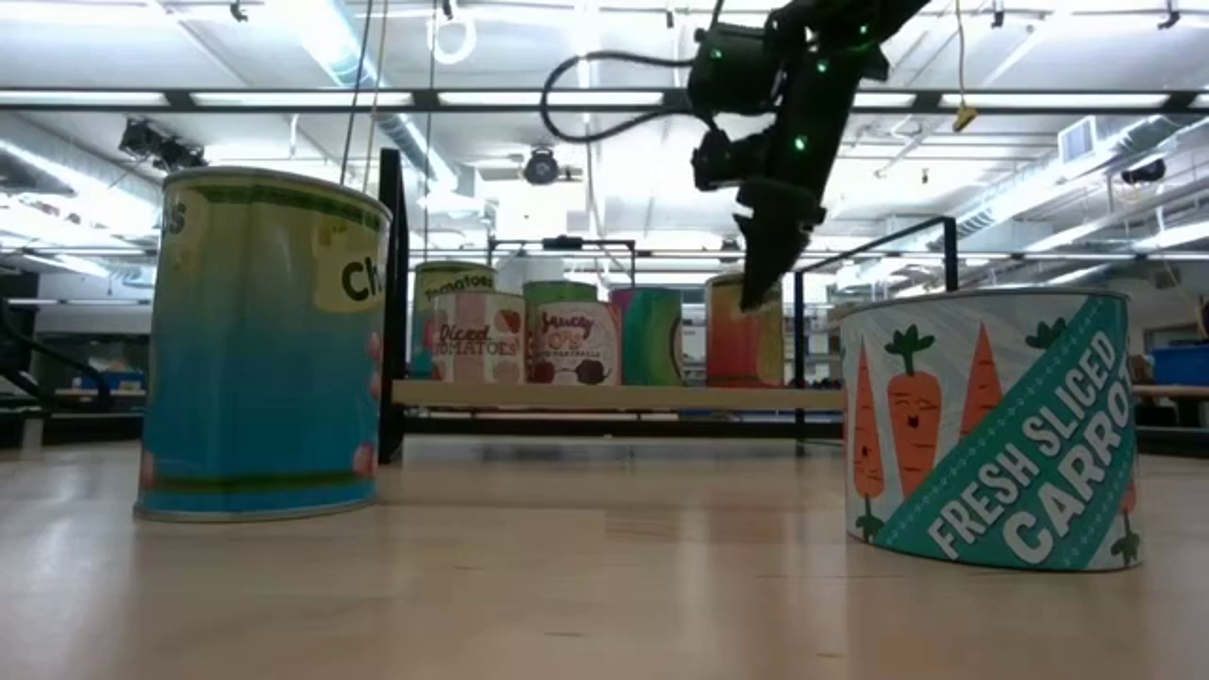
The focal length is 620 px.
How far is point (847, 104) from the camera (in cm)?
48.4
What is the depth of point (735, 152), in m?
0.493
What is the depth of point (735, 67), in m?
0.497
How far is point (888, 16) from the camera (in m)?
0.485
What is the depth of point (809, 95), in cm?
47.8
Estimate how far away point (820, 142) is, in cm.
48.3
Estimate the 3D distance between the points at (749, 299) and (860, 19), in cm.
22.8
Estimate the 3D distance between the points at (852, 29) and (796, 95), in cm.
6.8
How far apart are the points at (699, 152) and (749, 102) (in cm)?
6.5
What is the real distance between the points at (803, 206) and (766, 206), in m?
0.025
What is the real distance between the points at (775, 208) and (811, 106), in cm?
10.7
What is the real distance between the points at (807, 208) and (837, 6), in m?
0.172
